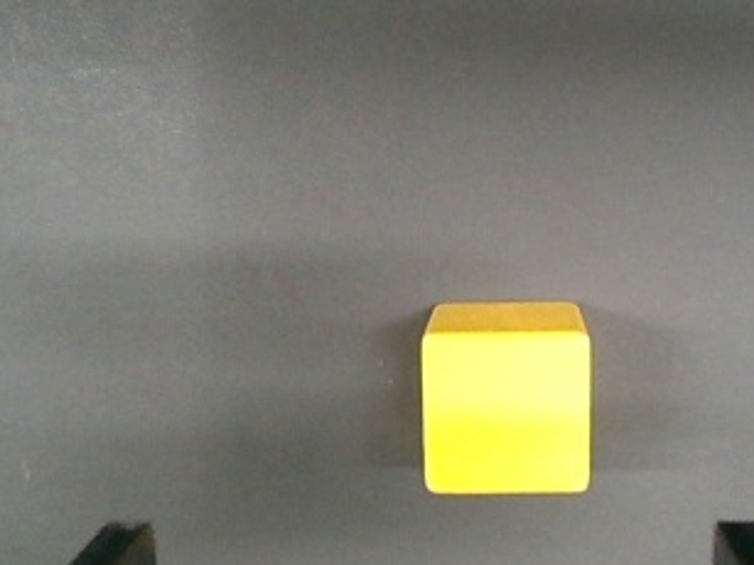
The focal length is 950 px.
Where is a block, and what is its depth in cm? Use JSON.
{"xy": [509, 399], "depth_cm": 27.9}
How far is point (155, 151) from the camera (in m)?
0.327
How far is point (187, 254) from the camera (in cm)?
33.1
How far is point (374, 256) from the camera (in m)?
0.330
